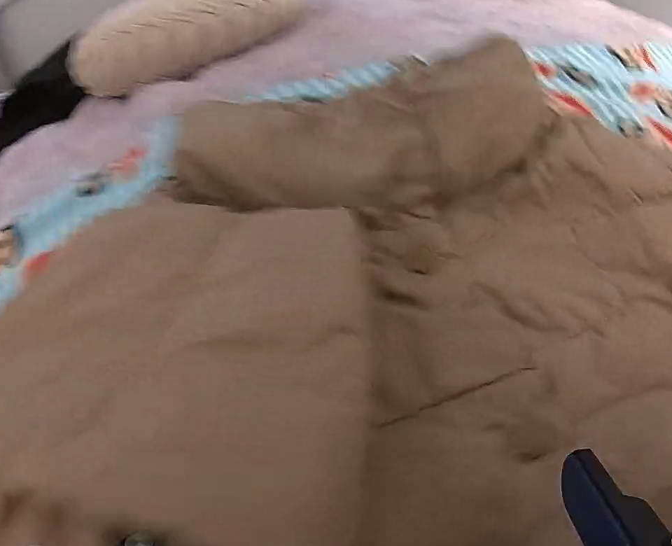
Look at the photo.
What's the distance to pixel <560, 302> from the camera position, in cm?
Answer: 18 centimetres
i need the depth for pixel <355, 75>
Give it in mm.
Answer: 400 millimetres
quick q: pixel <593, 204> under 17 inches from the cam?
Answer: yes
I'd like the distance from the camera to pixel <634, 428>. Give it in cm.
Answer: 13 centimetres
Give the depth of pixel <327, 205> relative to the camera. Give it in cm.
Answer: 21 centimetres
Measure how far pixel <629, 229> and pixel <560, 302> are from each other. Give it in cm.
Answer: 7 centimetres
